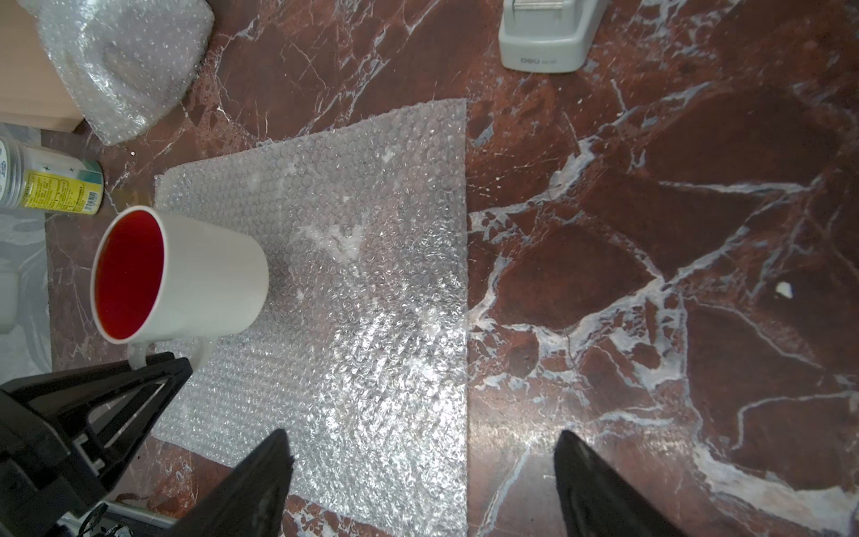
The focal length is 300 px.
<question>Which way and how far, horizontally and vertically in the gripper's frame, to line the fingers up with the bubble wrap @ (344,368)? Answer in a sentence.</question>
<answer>To line the gripper up with the bubble wrap @ (344,368) in its own frame, it should move 2.5 in to the left and 3.7 in down.</answer>
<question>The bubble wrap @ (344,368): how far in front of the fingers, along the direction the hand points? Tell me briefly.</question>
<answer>5.2 in forward.</answer>
